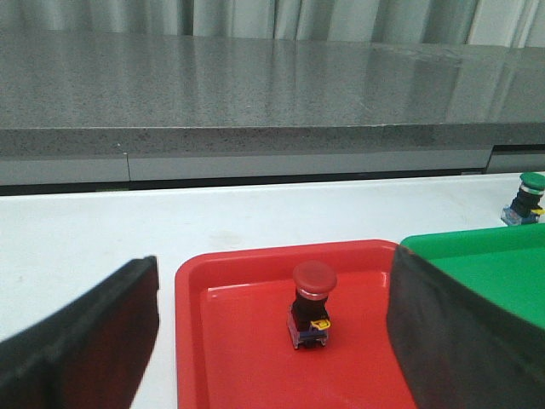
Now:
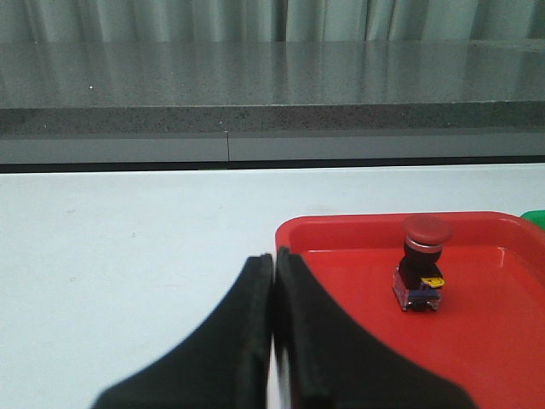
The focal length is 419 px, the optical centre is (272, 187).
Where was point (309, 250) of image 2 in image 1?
[209, 288]
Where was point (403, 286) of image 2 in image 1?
[294, 327]
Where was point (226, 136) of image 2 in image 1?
[126, 157]
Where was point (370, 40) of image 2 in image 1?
[278, 39]
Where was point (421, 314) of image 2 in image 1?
[311, 351]
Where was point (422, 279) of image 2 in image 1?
[311, 323]
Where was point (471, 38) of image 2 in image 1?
[372, 41]
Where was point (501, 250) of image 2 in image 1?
[385, 274]
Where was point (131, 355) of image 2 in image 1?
out of view
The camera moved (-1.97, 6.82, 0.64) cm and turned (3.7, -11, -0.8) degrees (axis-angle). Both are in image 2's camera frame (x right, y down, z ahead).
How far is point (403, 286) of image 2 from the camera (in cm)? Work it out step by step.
Match in image 1: (294, 327)
Lens distortion: small
Without the rotation = (294, 327) rotated by (-3.7, 11, 0.8) degrees = (376, 363)
Disparity in y = 363 − 286 = 77 px
Pixels from centre = 363 − 187 = 176 px
Depth = (focal length × move down − pixels from centre × move ahead) / disparity = (419 × 6.82 − 176 × 0.64) / 77 = (2857.58 − 112.64) / 77 = 2744.94 / 77 = 35.6 cm
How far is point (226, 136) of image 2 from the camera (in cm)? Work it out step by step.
Match in image 1: (126, 157)
Lens distortion: small
Without the rotation = (126, 157) rotated by (-3.7, 11, 0.8) degrees = (212, 184)
Disparity in y = 184 − 136 = 48 px
Pixels from centre = 184 − 187 = -3 px
Depth = (focal length × move down − pixels from centre × move ahead) / disparity = (419 × 6.82 − (-3) × 0.64) / 48 = (2857.58 − (-1.92)) / 48 = 2859.5 / 48 = 59.6 cm
